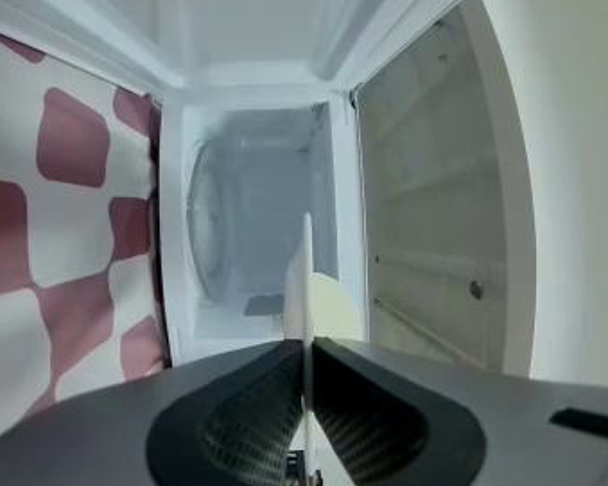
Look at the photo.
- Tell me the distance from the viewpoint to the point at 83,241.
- 18.3 cm
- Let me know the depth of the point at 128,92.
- 22.8 cm
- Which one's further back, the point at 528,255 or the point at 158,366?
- The point at 528,255
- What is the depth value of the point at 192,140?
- 31.4 cm
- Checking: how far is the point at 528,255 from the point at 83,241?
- 166.8 cm
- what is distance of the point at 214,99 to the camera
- 28.0 cm
